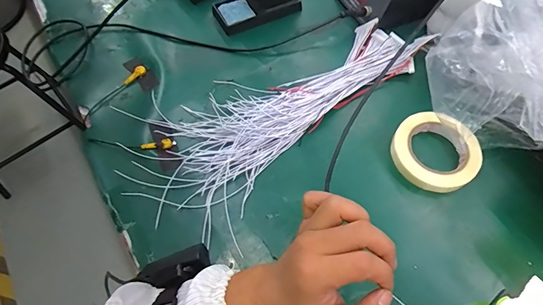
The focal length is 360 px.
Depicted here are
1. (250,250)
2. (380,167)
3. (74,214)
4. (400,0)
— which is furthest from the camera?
(74,214)

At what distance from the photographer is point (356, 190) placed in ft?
1.581

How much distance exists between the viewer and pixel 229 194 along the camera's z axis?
48.8 cm

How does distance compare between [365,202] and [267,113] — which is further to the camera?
[267,113]

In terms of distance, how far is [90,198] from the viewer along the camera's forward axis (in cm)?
132.3

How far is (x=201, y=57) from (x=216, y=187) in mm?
227

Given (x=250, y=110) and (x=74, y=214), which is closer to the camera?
(x=250, y=110)

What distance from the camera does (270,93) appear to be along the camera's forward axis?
0.552m

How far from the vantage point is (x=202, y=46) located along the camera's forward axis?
61.4 centimetres

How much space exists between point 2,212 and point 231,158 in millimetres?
1100

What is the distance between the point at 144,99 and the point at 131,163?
4.69 inches

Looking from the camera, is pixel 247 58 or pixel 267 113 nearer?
pixel 267 113

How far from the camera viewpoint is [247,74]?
589mm

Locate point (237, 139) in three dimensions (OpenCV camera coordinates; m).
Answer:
(-0.048, -0.018, 0.514)

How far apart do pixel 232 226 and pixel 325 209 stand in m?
0.205

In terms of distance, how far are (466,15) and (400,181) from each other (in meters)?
0.233

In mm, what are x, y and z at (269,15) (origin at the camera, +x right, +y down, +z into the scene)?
(-3, -246, 653)

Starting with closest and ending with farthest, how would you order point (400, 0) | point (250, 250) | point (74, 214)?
point (250, 250) < point (400, 0) < point (74, 214)

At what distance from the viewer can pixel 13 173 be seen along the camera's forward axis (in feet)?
3.834

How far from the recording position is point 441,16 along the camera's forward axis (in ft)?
1.900

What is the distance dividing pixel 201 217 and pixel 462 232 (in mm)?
343

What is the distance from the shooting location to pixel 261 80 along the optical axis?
0.587 m

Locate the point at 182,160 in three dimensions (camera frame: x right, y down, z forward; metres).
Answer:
(-0.123, 0.012, 0.505)
